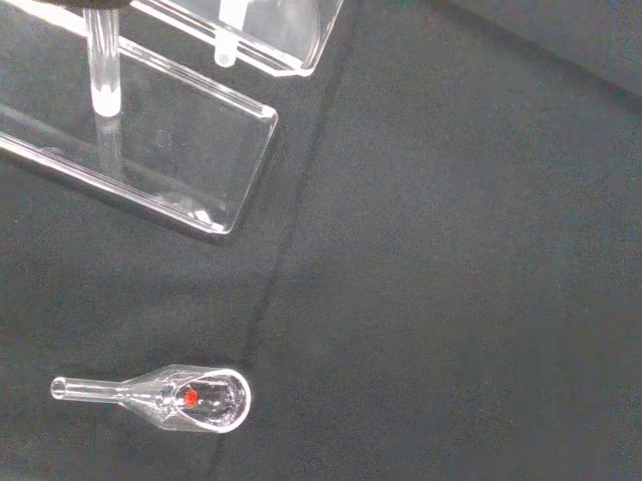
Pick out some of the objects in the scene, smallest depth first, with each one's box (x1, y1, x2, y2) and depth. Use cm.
1. clear glass weighing funnel: [131, 0, 343, 76], 22.5 cm
2. clear plastic tube: [83, 9, 121, 117], 30.3 cm
3. clear glass weighing funnel: [50, 365, 251, 433], 34.6 cm
4. clear glass weighing funnel: [0, 0, 277, 236], 39.9 cm

